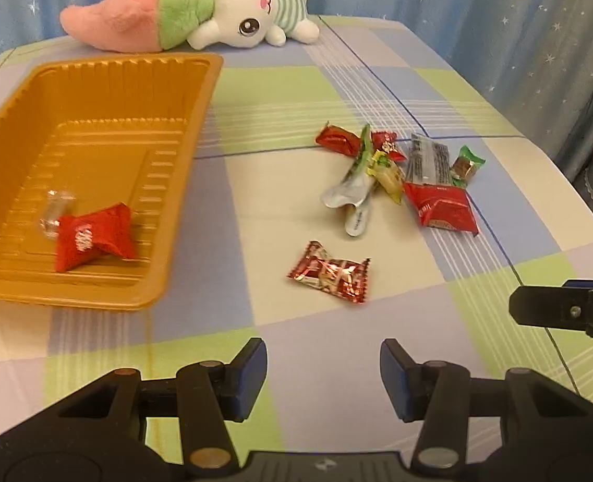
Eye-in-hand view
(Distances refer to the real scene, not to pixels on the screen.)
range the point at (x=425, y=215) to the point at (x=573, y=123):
114.2 centimeters
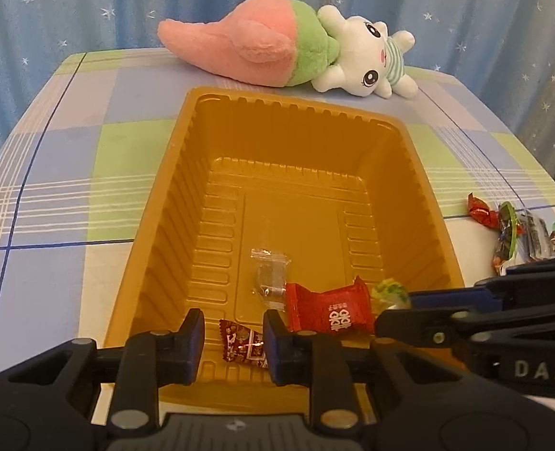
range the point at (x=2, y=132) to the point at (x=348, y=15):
79.0 centimeters
